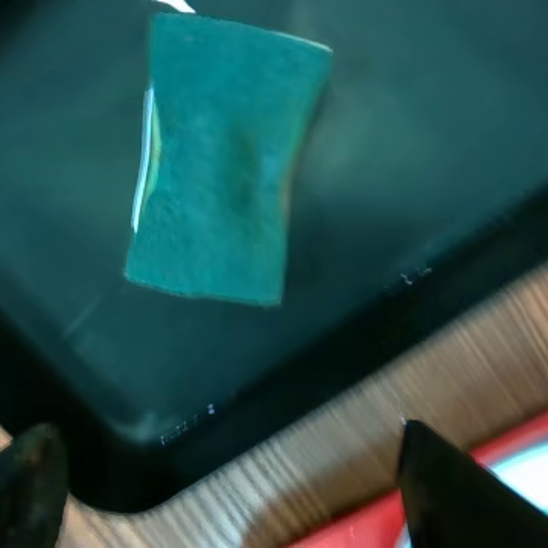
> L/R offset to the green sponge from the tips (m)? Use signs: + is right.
0.003
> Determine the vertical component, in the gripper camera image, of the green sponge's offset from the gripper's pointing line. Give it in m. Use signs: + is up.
0.061
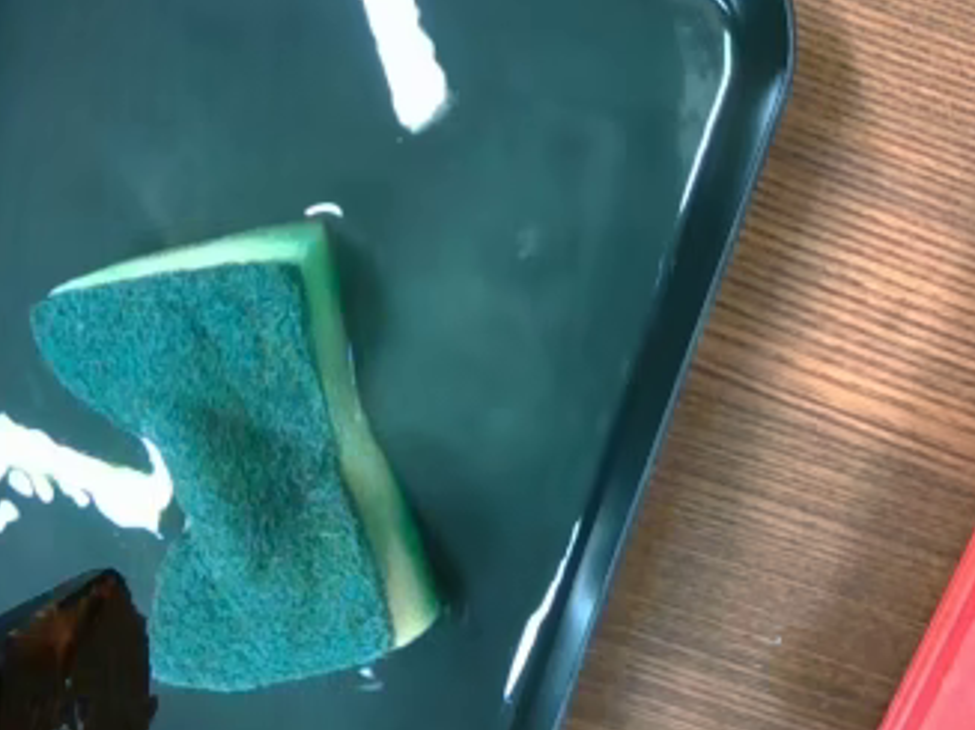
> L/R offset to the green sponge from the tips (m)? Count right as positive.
-0.083
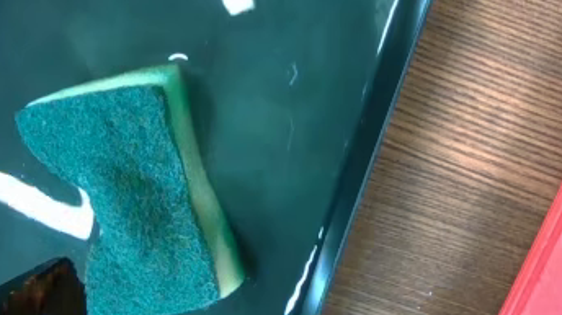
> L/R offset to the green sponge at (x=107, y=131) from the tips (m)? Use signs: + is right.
-0.084
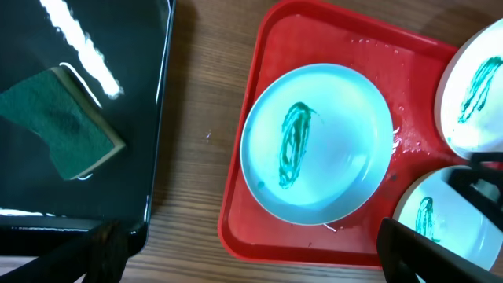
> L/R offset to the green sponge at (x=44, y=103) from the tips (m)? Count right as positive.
-0.176
